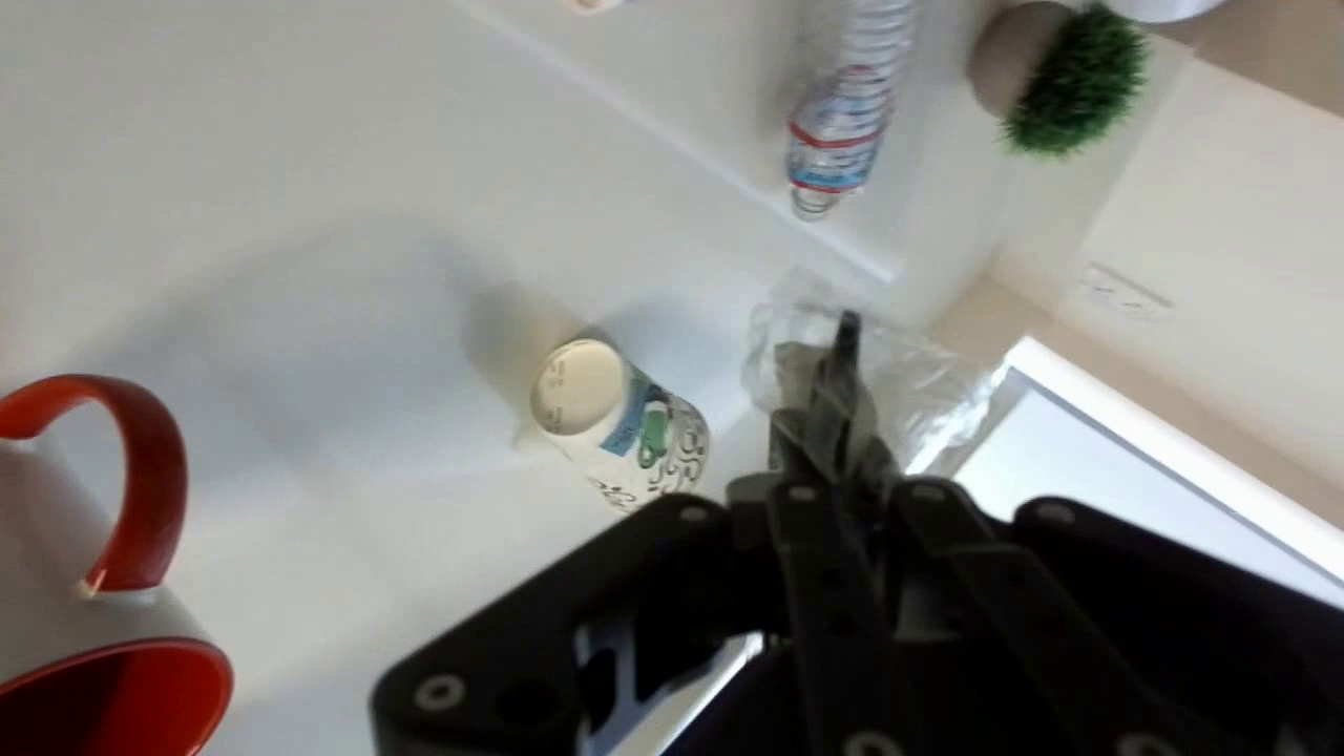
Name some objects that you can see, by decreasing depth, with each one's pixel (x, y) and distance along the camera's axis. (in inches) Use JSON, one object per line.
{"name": "clear plastic water bottle", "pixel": [857, 53], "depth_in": 15.6}
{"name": "white paper cup", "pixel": [637, 442], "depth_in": 15.0}
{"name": "white and red mug", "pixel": [98, 657], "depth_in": 7.1}

